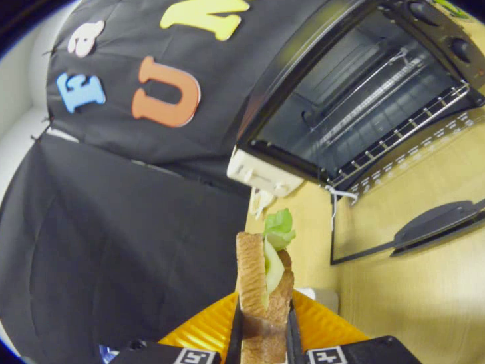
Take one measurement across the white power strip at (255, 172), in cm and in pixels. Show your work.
Physical size ≈ 14.4 cm
Edges: (229, 162), (296, 188)
Size in the image = √((296 − 229)² + (188 − 162)²) = 72 px
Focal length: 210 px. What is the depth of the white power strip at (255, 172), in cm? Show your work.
Distance from the camera = focal length × physical size / size in the image = 210 × 14.4 / 72 = 42.0 cm
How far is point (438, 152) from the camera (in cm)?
18.0
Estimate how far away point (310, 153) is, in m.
0.302
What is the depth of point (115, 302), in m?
0.618
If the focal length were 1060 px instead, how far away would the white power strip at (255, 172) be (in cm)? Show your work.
Distance from the camera = focal length × physical size / size in the image = 1060 × 14.4 / 72 = 212.0 cm
